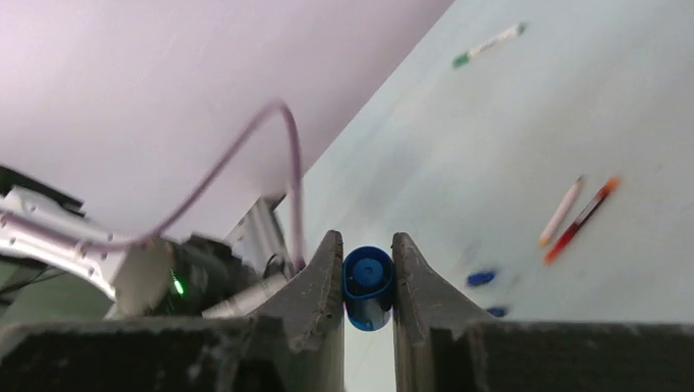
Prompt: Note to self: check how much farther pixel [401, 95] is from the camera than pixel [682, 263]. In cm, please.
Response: About 42.2cm.

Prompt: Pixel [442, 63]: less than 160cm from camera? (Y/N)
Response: Y.

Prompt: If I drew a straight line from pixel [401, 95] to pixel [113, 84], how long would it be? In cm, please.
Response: About 50.2cm.

